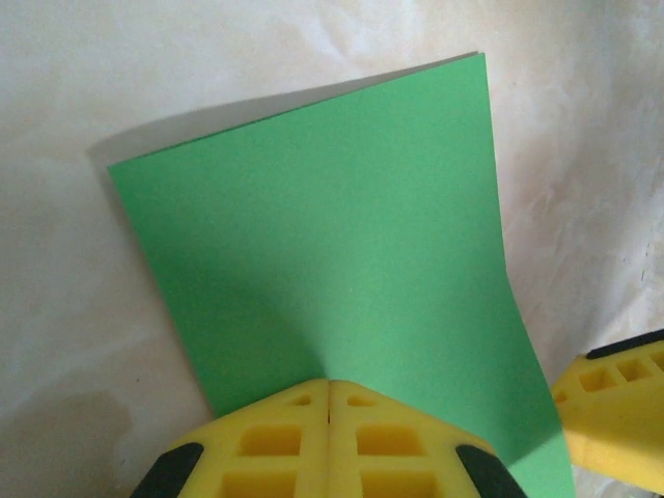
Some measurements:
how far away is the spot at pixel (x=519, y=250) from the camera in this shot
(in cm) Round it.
14
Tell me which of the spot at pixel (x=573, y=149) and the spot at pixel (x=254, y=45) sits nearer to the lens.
spot at pixel (x=254, y=45)
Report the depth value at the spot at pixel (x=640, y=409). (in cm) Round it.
13
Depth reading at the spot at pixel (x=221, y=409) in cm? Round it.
8
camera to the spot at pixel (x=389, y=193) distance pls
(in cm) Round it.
10
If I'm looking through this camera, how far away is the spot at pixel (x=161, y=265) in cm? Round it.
7
